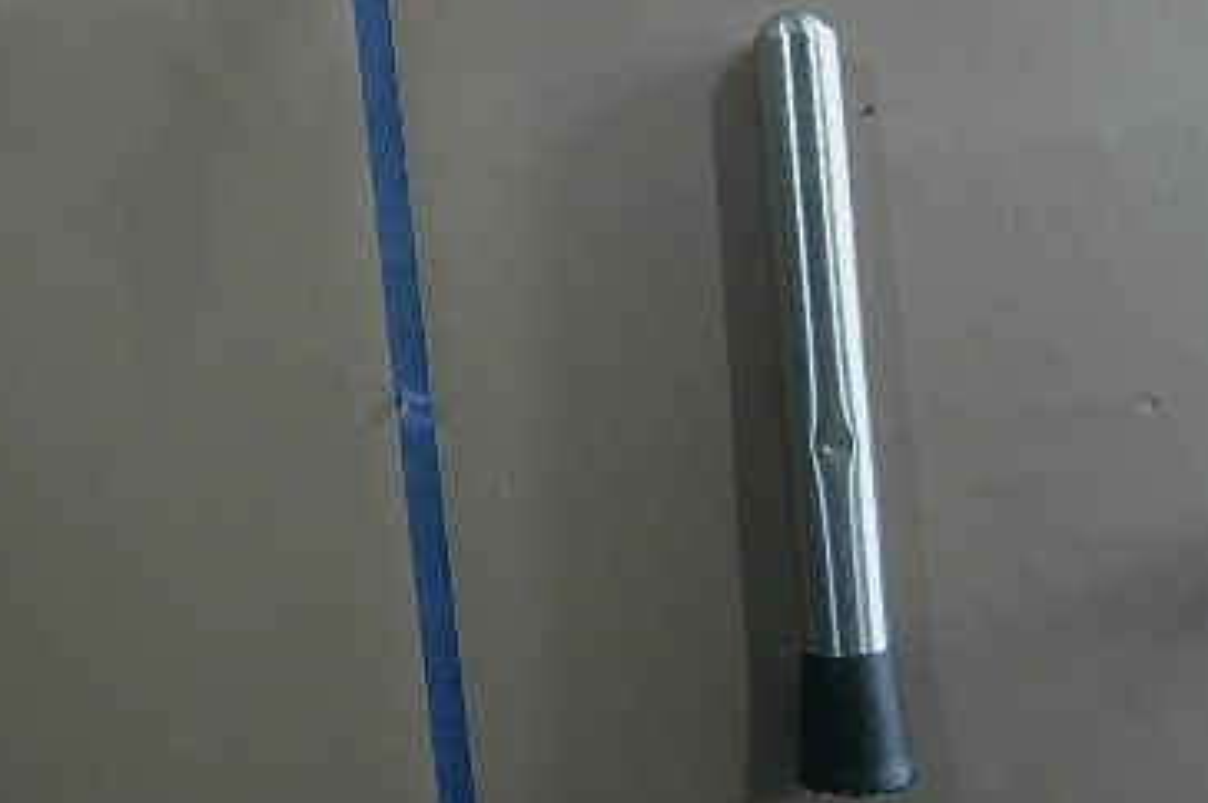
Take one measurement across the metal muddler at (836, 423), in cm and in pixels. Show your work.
Actual size: about 20.7 cm
Edges: (811, 14), (859, 795)
Size in the image = sqrt((859 - 811)^2 + (795 - 14)^2) = 782 px
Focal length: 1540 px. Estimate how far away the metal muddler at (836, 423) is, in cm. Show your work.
Distance from the camera = focal length * actual size / size in the image = 1540 * 20.7 / 782 = 40.8 cm
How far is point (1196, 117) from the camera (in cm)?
44.4
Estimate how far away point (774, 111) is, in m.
0.425
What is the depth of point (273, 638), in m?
0.418
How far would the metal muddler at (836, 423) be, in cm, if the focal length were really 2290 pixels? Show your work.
Distance from the camera = focal length * actual size / size in the image = 2290 * 20.7 / 782 = 60.6 cm
